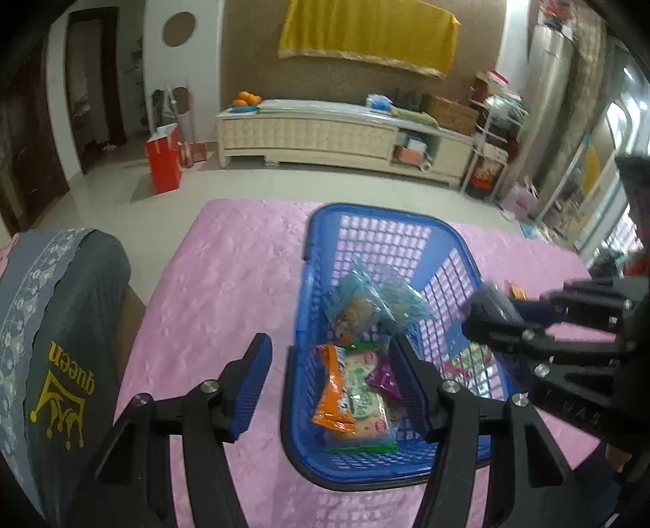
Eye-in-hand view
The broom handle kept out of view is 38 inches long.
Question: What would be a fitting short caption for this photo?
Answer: Robot grippers at a basket of packets

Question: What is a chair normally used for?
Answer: A chair is normally used for sitting on.

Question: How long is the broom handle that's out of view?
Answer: The broom handle is 38 inches long.

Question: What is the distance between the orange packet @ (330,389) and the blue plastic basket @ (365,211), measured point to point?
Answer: Taking depth into account, the orange packet @ (330,389) and the blue plastic basket @ (365,211) are 7.6 inches apart.

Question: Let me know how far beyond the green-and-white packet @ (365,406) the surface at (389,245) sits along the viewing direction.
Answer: The distance from the camera to the surface at (389,245) exceeds that to the green-and-white packet @ (365,406) by 3.6 inches.

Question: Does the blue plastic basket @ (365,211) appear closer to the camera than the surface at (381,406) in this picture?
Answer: No

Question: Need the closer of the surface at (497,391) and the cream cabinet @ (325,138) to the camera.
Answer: Of the surface at (497,391) and the cream cabinet @ (325,138), nearest the camera position is the surface at (497,391).

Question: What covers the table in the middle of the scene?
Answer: A pink tablecloth

